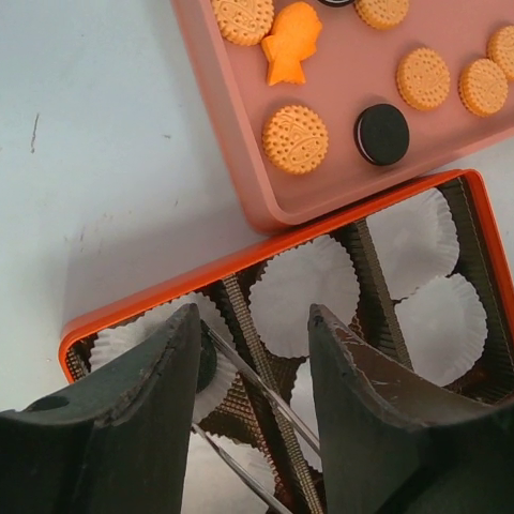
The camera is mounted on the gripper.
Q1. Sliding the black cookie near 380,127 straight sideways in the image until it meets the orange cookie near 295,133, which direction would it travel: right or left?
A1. left

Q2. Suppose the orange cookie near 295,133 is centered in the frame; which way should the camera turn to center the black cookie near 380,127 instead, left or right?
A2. right

